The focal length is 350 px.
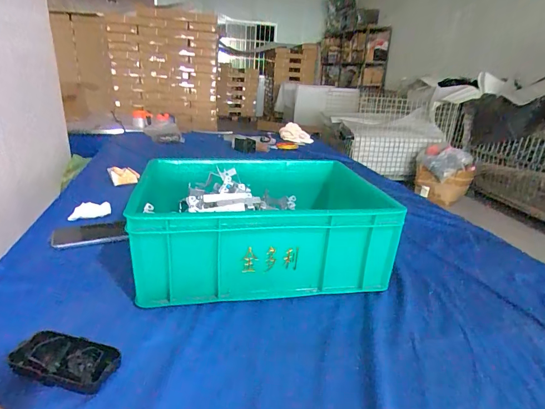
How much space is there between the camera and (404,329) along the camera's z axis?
1.608 ft

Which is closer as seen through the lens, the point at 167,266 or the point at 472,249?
the point at 167,266

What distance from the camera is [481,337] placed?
0.478 meters

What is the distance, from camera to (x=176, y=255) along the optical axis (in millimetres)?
477

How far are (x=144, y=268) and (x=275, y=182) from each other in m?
0.378

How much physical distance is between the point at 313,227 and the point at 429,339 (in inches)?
8.66

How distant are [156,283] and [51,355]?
0.145 metres

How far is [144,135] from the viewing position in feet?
5.400

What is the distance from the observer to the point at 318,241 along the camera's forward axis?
1.683ft

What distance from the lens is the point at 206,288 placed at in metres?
0.510

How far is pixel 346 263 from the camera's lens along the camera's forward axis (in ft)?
1.777

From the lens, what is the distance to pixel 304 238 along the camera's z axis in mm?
506

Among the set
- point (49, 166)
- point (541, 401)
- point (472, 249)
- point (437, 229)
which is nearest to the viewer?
point (541, 401)

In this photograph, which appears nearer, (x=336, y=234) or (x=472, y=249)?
(x=336, y=234)

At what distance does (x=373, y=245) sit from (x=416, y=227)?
325 mm

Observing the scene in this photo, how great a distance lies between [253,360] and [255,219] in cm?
24.1

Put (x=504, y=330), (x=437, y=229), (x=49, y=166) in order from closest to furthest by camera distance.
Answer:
(x=504, y=330)
(x=437, y=229)
(x=49, y=166)

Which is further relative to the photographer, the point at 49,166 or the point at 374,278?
the point at 49,166

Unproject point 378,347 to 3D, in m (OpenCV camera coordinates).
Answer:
(0.146, 0.197, 0.476)

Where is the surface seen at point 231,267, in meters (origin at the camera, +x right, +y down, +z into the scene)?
(-0.060, 0.091, 0.506)

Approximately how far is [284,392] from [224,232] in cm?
25.8

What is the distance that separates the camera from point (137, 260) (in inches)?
18.68

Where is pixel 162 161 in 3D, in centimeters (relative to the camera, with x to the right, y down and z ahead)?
(-22.7, -8.9, 71.3)
